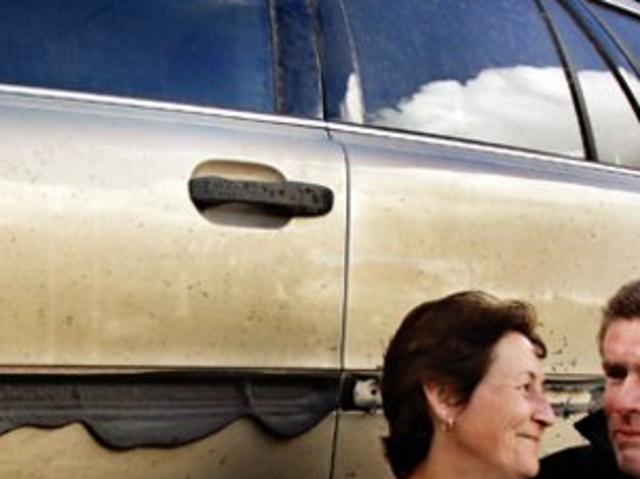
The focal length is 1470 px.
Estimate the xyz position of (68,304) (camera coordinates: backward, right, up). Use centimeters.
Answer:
(-219, -38, -10)

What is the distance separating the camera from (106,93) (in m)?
2.42

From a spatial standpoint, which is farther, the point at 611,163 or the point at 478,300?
the point at 611,163

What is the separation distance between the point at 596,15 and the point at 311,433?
1632mm

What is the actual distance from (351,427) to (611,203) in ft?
2.85

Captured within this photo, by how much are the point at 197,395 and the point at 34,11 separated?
2.24 feet

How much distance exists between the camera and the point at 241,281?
2.38 meters

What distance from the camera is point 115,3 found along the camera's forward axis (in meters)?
2.51

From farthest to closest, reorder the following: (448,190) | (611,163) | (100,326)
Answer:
(611,163)
(448,190)
(100,326)

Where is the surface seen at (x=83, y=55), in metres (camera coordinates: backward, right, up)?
(-2.43, -0.39, 0.31)

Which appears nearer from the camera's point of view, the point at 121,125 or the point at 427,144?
the point at 121,125

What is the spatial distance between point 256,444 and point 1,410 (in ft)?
1.55

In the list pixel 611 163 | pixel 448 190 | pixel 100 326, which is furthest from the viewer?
pixel 611 163

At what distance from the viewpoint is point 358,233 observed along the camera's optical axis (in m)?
2.55

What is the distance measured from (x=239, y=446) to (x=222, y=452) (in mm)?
33

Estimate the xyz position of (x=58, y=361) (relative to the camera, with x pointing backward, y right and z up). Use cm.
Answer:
(-218, -39, -18)

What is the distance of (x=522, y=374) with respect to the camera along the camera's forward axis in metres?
2.53

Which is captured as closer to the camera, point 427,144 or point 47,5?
point 47,5

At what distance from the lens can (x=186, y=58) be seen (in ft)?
8.45

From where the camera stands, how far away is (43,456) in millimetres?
2189

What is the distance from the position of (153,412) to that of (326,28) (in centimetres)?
90

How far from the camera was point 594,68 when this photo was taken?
3.49m

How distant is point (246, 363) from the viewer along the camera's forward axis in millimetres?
2380
